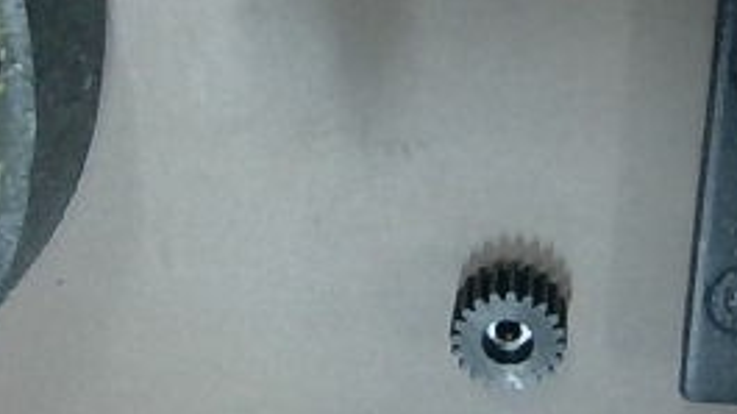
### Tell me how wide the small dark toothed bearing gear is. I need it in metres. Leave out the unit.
0.02

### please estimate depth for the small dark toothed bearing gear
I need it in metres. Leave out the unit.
0.24

